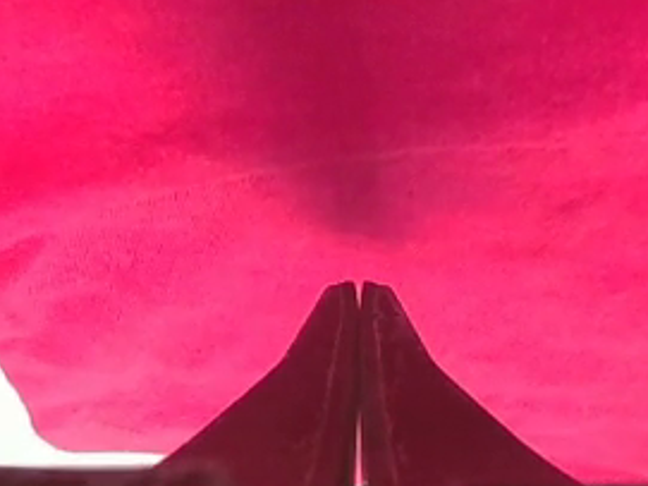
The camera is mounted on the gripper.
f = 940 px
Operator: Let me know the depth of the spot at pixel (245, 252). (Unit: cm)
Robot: 15.8 cm.
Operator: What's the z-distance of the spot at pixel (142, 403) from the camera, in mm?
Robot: 220 mm.
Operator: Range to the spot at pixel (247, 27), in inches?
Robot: 4.4 in.
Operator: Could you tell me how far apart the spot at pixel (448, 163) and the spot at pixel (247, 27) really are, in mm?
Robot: 36 mm.
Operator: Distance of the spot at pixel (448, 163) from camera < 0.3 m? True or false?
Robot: True.
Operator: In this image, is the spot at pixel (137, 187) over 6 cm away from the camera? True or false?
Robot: True.
